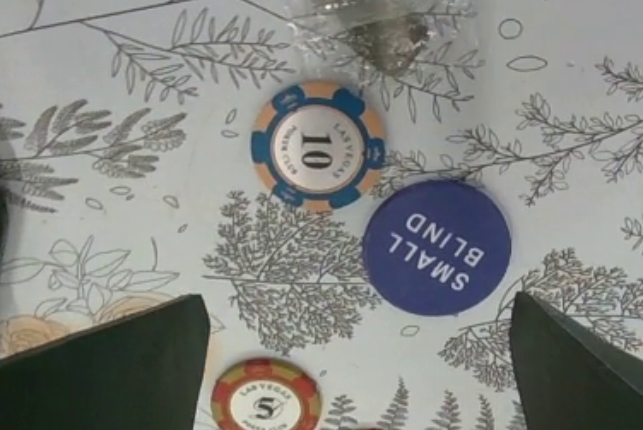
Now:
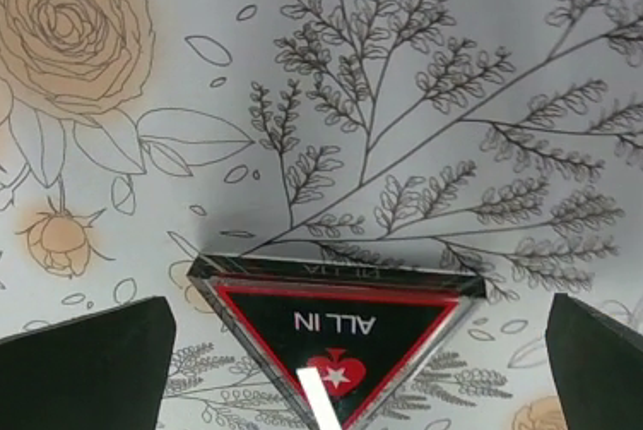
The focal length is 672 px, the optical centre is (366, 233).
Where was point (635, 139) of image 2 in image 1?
out of view
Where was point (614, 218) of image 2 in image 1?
out of view
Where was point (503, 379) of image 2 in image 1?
out of view
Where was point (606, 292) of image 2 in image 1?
out of view
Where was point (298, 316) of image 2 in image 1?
out of view
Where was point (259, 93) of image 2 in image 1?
out of view
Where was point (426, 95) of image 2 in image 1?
out of view
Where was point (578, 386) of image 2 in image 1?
on the gripper
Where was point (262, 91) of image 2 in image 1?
out of view
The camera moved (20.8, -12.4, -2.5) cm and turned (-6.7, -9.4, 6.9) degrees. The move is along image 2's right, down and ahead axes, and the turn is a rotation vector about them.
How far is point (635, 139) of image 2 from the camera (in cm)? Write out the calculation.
Match in image 1: out of view, so can't triangulate
Estimated depth ≈ 14.0 cm
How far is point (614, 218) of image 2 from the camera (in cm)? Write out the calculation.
Match in image 1: out of view, so can't triangulate
Estimated depth ≈ 15.0 cm
